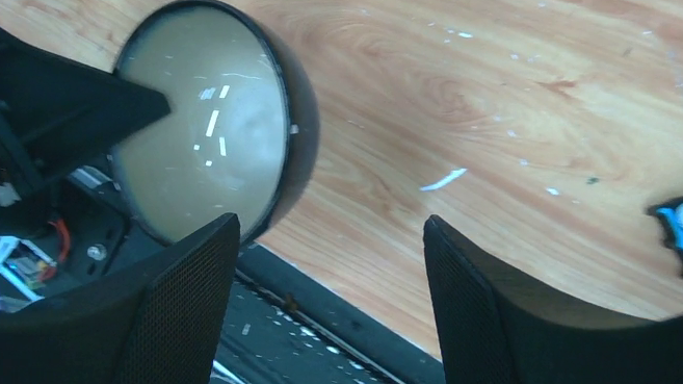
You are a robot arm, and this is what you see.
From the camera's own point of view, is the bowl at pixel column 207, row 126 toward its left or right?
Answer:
left
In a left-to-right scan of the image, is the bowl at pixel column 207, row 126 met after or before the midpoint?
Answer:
before
